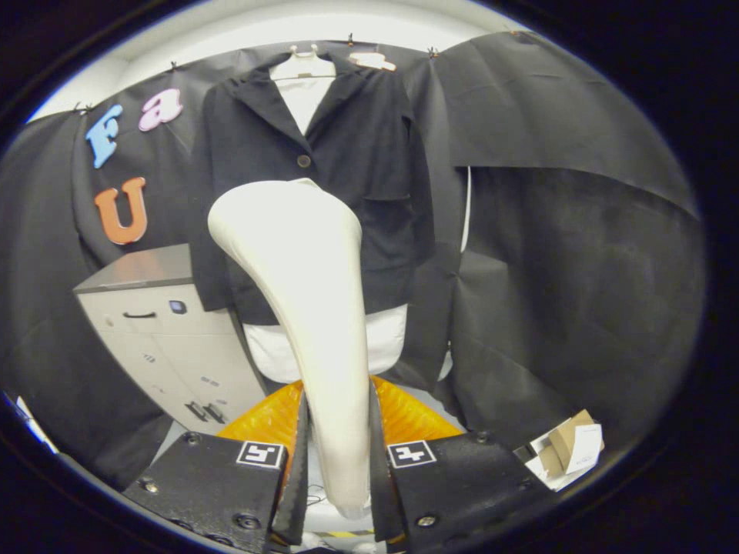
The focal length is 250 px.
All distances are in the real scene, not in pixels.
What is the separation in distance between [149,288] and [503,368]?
1.133 metres

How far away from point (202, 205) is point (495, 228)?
916 mm

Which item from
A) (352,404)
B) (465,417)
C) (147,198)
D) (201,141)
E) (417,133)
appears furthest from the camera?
(465,417)

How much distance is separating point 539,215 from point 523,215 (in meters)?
0.070

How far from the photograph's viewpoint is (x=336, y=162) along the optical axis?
36.2 centimetres

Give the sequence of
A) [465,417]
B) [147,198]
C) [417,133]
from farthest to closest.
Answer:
[465,417] → [147,198] → [417,133]

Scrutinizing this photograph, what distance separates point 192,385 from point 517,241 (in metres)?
1.126

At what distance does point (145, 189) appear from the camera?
1.811ft

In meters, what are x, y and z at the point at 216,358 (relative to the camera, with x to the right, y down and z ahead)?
(-0.347, 0.217, 0.463)

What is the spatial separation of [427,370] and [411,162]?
1.200 meters

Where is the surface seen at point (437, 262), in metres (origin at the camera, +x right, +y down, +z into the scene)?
(0.298, -0.071, 1.054)

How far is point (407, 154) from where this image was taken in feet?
1.407

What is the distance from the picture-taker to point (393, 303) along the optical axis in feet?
1.542

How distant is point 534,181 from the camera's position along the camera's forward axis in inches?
23.97

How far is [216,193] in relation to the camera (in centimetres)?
32.9

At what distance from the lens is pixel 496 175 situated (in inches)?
30.15

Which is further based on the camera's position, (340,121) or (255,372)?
(255,372)

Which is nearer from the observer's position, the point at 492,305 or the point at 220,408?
the point at 220,408

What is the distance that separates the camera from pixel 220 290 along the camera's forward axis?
384 mm

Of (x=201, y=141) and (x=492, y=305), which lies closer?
(x=201, y=141)

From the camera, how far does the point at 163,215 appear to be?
0.629m

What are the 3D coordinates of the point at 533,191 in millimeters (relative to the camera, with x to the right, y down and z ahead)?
(545, -318, 628)

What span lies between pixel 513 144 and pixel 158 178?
3.771ft
